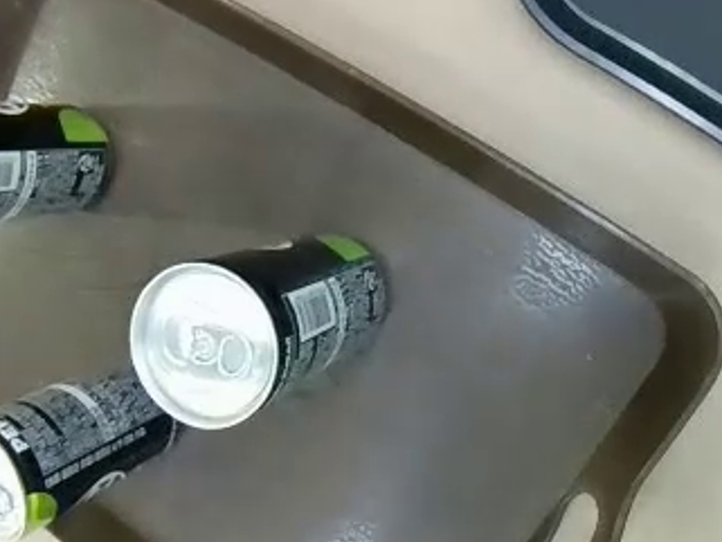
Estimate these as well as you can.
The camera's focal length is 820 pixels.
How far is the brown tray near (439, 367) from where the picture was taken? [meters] approximately 0.347 meters
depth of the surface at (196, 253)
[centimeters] approximately 37.8 centimeters
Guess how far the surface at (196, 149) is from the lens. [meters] approximately 0.371 meters
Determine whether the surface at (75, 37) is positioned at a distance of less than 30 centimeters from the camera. no
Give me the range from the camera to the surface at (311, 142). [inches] approximately 13.9 inches
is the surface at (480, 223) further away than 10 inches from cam yes
